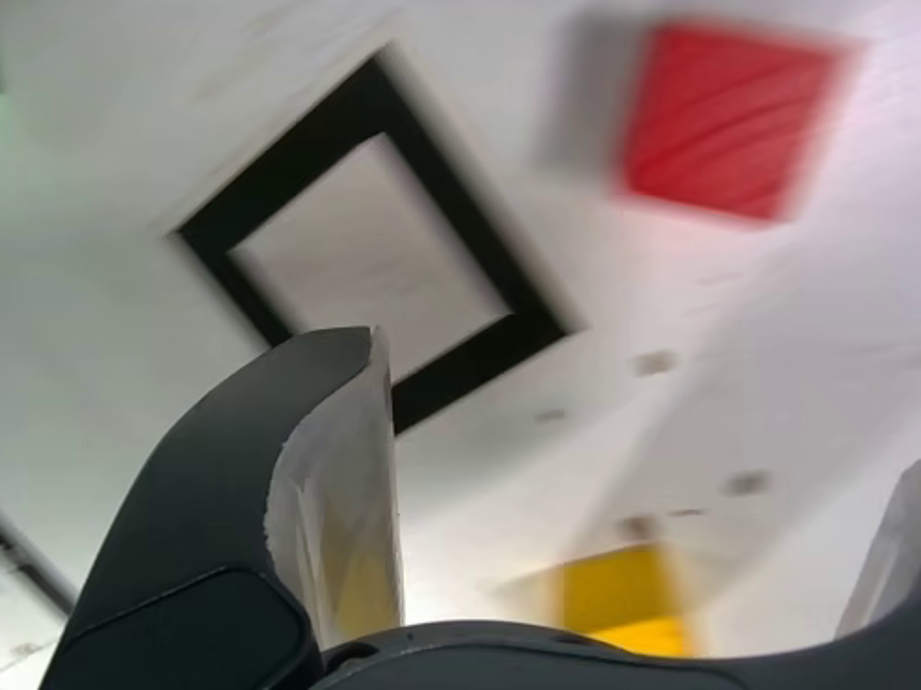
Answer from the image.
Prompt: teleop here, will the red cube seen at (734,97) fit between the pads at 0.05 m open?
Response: Yes

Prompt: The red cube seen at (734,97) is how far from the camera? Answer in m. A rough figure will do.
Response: 0.16 m.

